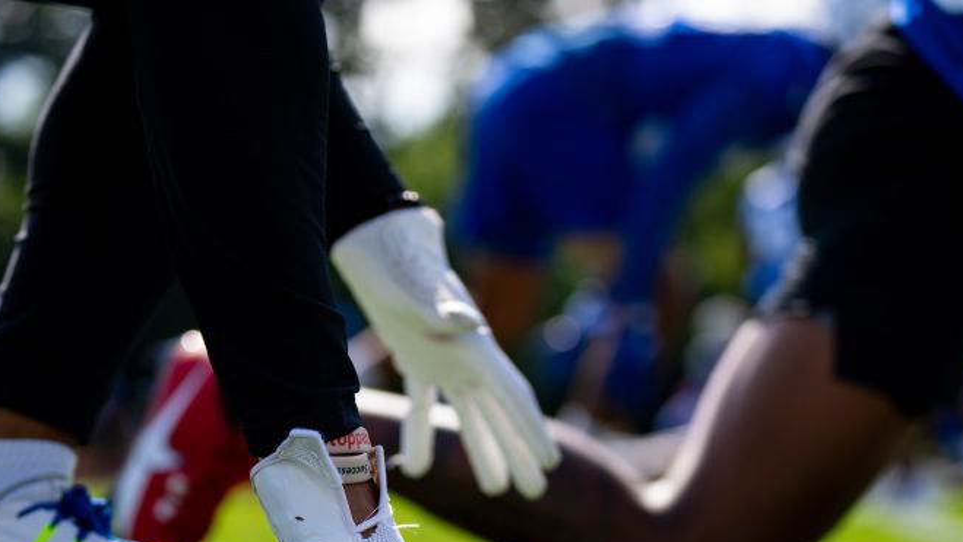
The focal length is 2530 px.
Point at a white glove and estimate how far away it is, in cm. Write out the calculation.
Pixel: (443, 351)
Opposite edges: (368, 224), (529, 497)
Size in pixels = sqrt((529 - 368)^2 + (497 - 224)^2) = 317 px
Actual size: about 21.1 cm
Distance = focal length * actual size / size in pixels = 2530 * 21.1 / 317 = 168.4 cm
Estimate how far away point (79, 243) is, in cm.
174.1
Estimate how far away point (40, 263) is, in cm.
174.1
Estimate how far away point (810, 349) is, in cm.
217.1
